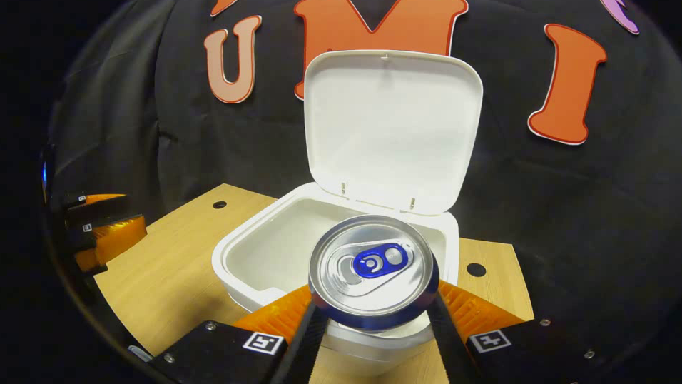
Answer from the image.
[request] Distance of pixel <538, 280> relative to pixel <247, 243>, in cm?
[reply] 79.5 cm
[request] If I drew a straight line from pixel <202, 190> to pixel <469, 73>, how long would it be, in cm?
[reply] 95.6 cm
[request] Using depth, how far is pixel <389, 213> from pixel <480, 189>, in cm?
[reply] 32.9 cm
[request] Which object lies further away from the lens, pixel <538, 280> or pixel <202, 190>?
[reply] pixel <202, 190>
[request] So how far away from us is pixel <480, 189> in this picture, in cm?
[reply] 45.2 cm
[request] What's the distance from my viewpoint to pixel <247, 243>, in cm?
[reply] 21.1 cm
[request] Pixel <404, 241> — depth, in cm?
[reply] 10.8 cm
[request] Of the two, pixel <469, 73> and pixel <389, 213>, which is closest to the camera?
[reply] pixel <469, 73>
